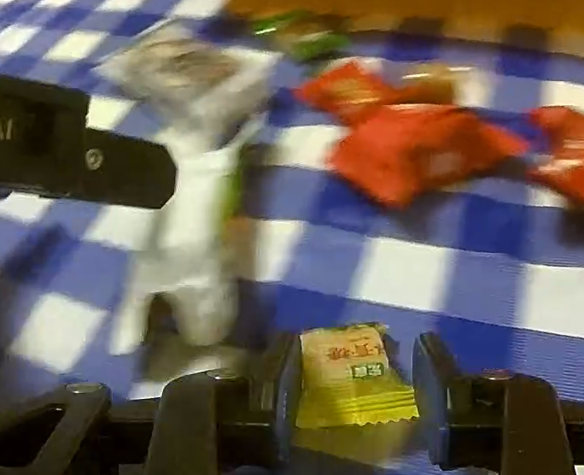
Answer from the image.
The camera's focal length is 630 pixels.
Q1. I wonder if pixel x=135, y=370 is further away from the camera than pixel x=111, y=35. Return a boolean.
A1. false

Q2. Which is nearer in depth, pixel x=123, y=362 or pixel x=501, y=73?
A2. pixel x=123, y=362

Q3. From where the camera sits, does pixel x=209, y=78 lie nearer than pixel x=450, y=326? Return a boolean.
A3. false

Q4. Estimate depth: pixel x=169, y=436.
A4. 7.9cm

